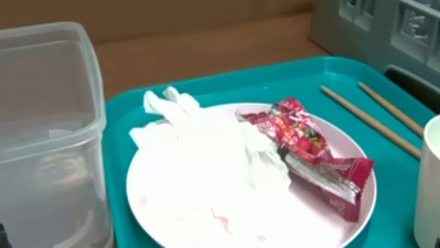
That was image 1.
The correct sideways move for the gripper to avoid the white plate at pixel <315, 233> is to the left.
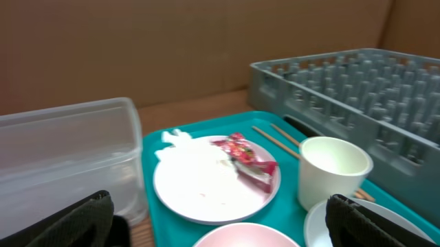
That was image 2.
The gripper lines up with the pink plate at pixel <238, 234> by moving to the right.
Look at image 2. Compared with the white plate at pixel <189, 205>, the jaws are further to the right in the image.
